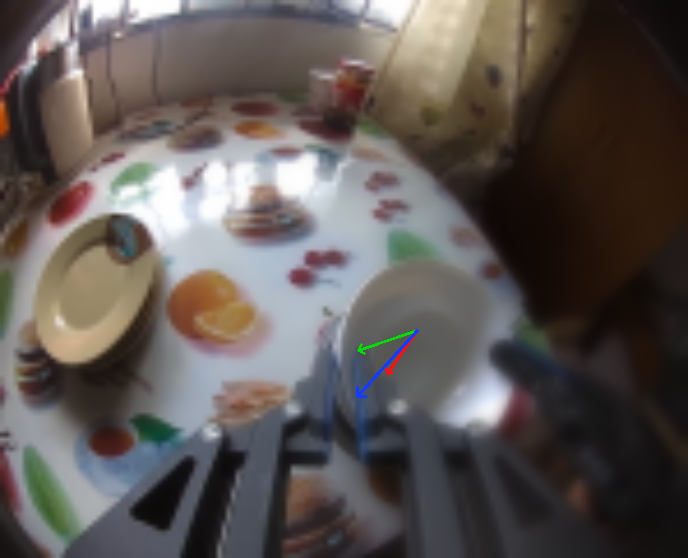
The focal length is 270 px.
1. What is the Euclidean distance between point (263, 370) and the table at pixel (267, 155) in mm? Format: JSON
{"estimate_mm": 289}
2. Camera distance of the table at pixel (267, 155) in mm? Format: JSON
{"estimate_mm": 326}
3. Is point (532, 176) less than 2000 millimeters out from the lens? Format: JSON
{"estimate": true}
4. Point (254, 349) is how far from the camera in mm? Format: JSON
{"estimate_mm": 194}
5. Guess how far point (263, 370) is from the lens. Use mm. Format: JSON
{"estimate_mm": 188}
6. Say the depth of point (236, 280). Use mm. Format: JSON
{"estimate_mm": 219}
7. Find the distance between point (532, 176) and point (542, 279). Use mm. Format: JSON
{"estimate_mm": 391}
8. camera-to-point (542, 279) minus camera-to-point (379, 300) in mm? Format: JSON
{"estimate_mm": 656}
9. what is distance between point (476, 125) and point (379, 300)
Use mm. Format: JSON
{"estimate_mm": 668}
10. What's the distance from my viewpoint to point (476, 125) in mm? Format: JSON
{"estimate_mm": 528}
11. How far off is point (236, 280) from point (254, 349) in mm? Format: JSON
{"estimate_mm": 66}
